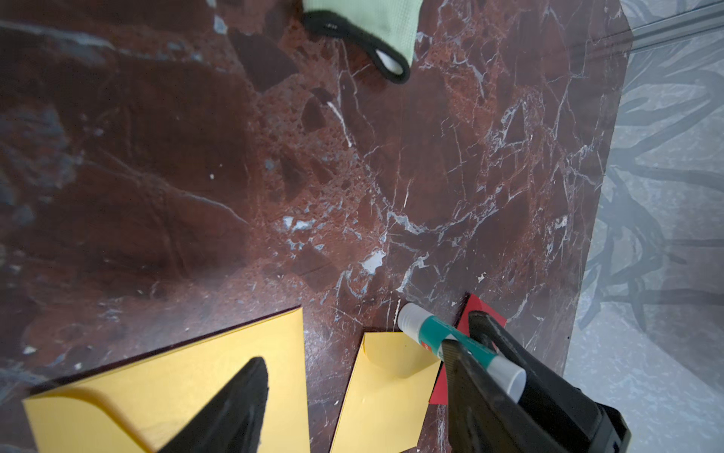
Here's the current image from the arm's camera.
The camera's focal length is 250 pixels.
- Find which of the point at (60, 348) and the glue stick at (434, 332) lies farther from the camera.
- the glue stick at (434, 332)
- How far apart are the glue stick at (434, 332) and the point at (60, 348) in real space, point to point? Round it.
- 19 cm
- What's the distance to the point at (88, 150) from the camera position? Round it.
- 10 cm
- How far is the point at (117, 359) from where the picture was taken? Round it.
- 11 cm
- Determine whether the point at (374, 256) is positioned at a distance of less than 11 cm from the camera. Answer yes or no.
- no
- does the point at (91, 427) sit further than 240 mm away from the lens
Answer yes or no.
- no
